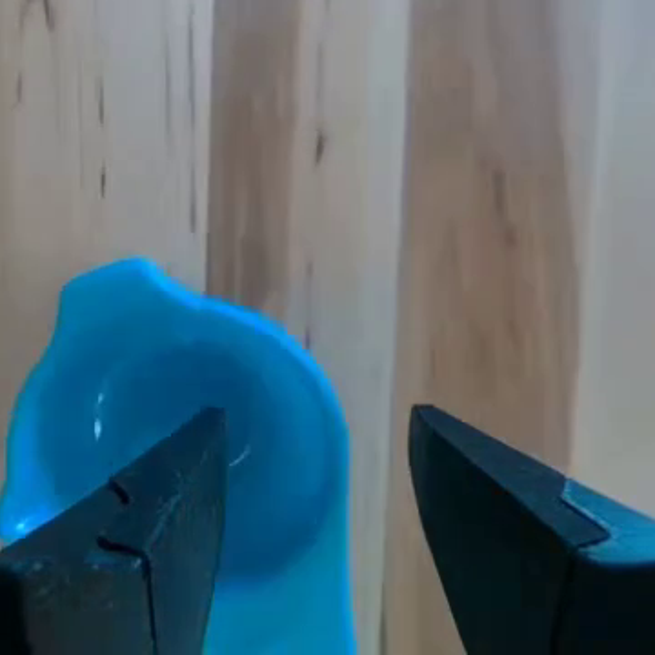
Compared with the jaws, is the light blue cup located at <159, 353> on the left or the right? Left.
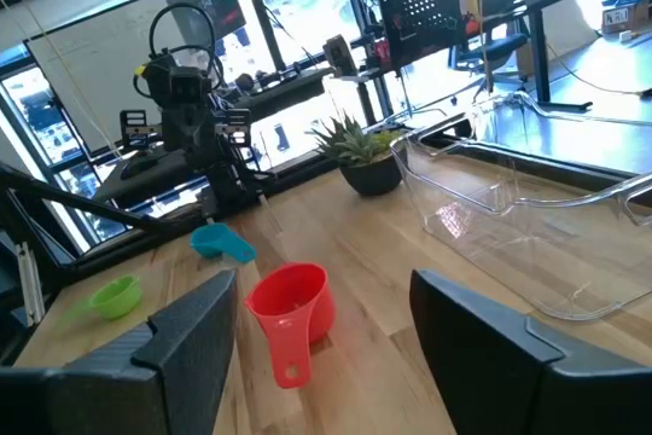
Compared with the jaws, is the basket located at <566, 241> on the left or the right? Right.
